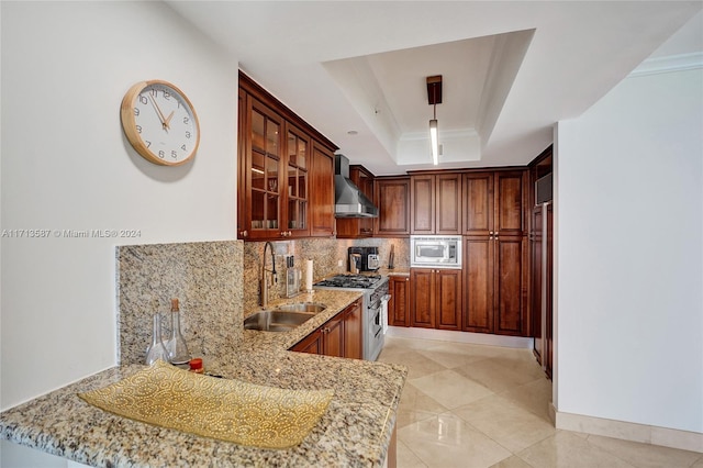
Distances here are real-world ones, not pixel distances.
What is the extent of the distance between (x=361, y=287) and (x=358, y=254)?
171 centimetres

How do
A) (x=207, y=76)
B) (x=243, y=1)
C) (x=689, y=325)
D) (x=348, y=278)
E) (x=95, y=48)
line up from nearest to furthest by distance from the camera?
(x=95, y=48) → (x=243, y=1) → (x=207, y=76) → (x=689, y=325) → (x=348, y=278)

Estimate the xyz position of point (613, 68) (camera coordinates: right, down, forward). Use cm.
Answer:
(142, -90, 171)

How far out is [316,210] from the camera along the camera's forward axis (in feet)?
9.59

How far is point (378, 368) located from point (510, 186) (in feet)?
12.9

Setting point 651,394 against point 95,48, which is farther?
point 651,394

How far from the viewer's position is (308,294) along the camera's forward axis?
2.92m

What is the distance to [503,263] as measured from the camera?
14.3 feet

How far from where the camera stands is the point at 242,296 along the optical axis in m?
1.72

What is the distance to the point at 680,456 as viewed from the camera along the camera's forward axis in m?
2.12

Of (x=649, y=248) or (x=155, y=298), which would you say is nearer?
(x=155, y=298)

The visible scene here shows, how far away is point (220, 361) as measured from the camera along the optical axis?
1365 mm

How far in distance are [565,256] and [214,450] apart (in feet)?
8.73

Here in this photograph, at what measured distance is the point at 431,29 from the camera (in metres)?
1.44

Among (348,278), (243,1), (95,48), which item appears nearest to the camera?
(95,48)

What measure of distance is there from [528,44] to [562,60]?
0.27m

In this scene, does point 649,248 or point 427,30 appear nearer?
point 427,30

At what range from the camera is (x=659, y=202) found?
88.2 inches

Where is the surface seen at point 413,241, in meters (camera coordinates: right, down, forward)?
(0.93, 0.11, 4.71)

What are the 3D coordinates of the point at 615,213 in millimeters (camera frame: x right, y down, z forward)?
(1963, -151, 2332)

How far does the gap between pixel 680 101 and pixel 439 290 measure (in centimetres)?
311

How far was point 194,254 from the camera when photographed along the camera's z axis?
55.5 inches

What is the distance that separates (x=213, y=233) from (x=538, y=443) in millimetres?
2648
